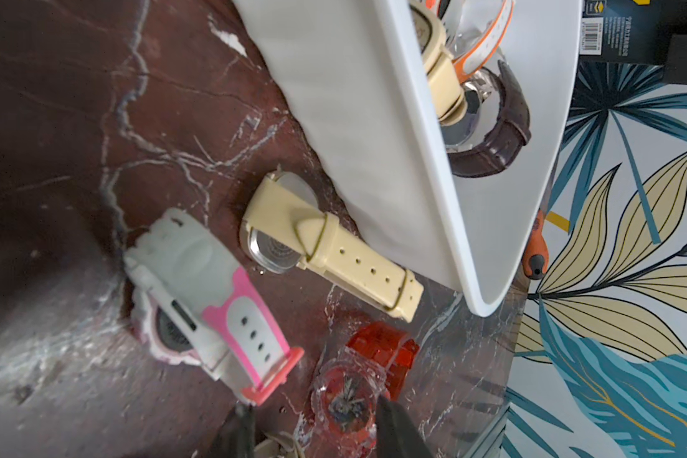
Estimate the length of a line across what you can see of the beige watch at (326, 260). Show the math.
Actual span ~ 6.7 cm
Edge pixels: (252, 197), (394, 317)
Span in the image = sqrt((394 - 252)**2 + (317 - 197)**2) = 186 px
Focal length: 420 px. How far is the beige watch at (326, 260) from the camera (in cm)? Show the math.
Depth = focal length * actual span / span in the image = 420 * 6.7 / 186 = 15.1 cm
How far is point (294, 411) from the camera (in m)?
0.199
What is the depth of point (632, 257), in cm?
61.0
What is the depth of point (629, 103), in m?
0.635
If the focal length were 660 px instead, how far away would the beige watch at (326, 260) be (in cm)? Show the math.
Depth = focal length * actual span / span in the image = 660 * 6.7 / 186 = 23.8 cm
